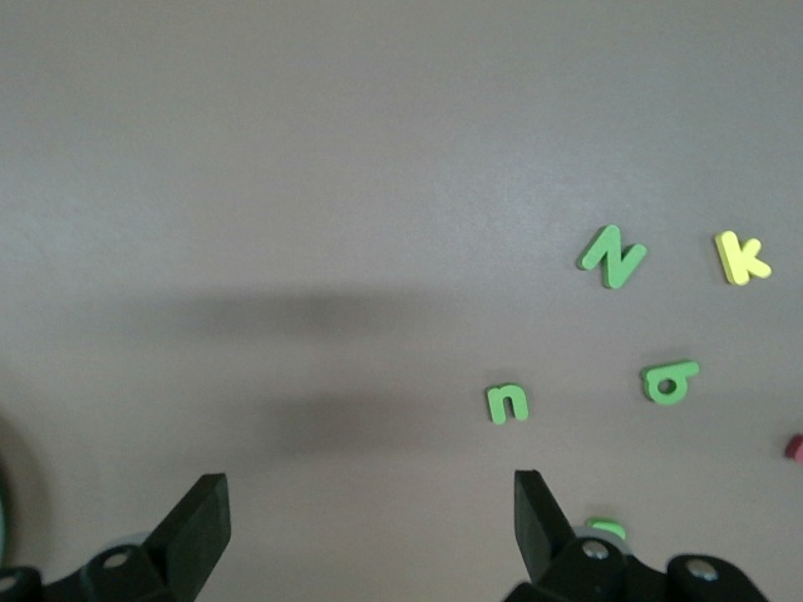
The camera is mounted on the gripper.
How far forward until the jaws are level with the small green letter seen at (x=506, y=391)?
14.4 centimetres.
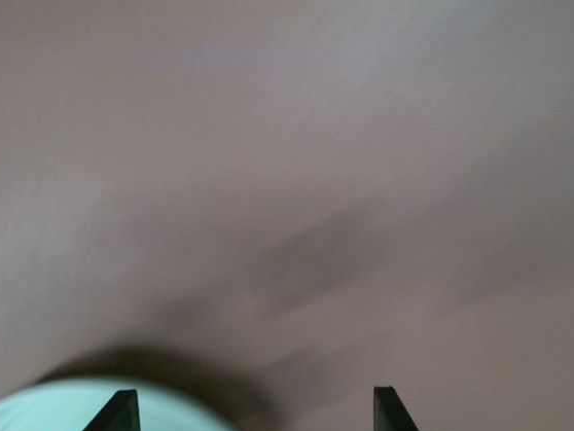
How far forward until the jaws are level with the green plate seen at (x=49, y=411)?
6.0 centimetres.
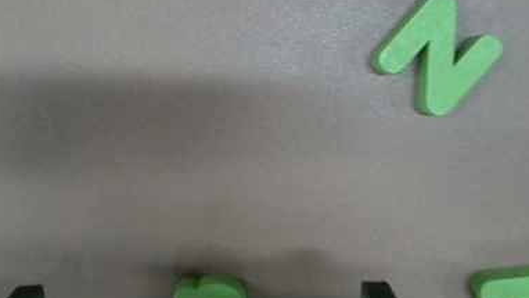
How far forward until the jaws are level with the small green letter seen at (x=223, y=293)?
0.8 centimetres.
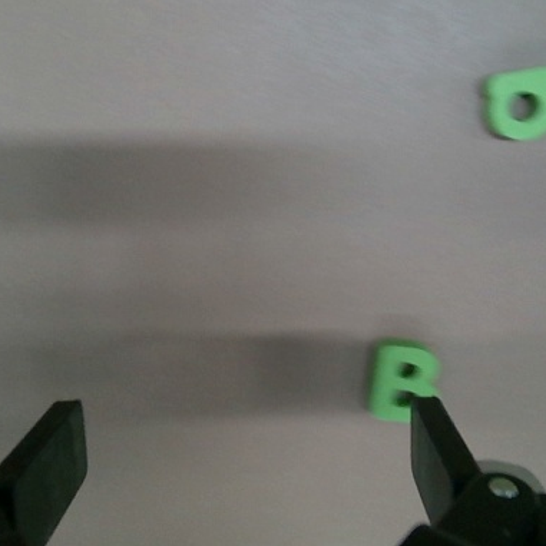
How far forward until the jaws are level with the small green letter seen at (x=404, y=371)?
5.0 centimetres.
